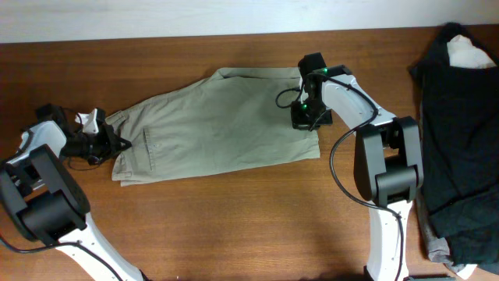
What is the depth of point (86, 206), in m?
0.56
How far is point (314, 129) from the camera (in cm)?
91.0
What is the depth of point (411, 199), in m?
0.58
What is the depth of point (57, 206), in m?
0.53
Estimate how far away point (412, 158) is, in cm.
56.0
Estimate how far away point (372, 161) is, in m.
0.55
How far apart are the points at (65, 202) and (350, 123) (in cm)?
48.7
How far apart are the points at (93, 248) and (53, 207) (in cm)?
10.3
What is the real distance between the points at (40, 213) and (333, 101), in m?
0.53
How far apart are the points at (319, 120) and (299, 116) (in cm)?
5.1
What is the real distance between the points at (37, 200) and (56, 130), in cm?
19.9
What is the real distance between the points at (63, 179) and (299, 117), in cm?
54.7
